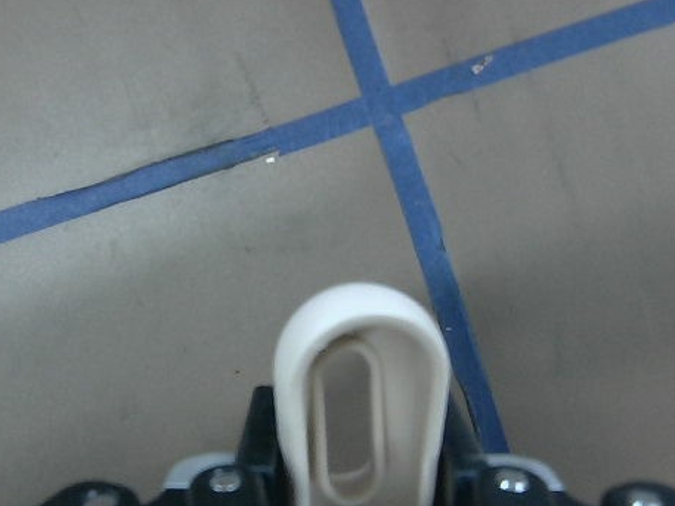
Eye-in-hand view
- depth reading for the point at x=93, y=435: 21.9 cm.
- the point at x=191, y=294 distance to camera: 22.2 cm.
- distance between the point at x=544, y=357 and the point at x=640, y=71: 9.9 cm.
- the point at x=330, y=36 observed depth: 22.5 cm.
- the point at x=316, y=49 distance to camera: 22.5 cm.
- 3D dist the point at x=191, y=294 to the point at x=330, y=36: 9.6 cm.
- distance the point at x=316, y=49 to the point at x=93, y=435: 14.7 cm.
